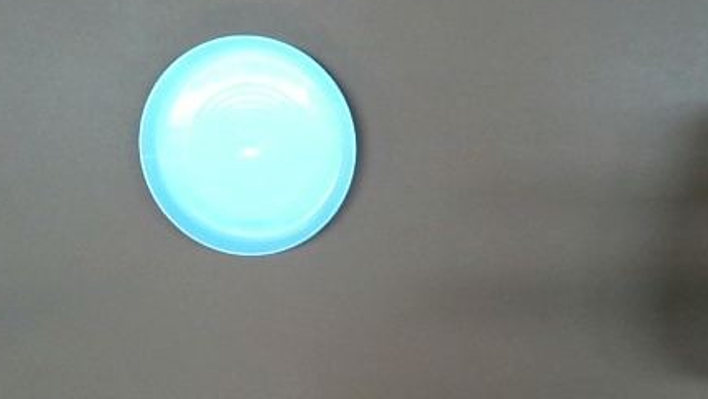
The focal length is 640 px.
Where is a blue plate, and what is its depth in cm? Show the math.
Position in the image: (247, 132)
Edges: (247, 37), (247, 254)
Span in pixels = 254 − 37 = 217 px
Actual span ≈ 18.5 cm
Distance = focal length × actual span / span in pixels = 640 × 18.5 / 217 = 54.6 cm
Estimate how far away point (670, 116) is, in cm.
55.1
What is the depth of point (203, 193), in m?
0.566
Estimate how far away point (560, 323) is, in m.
0.586
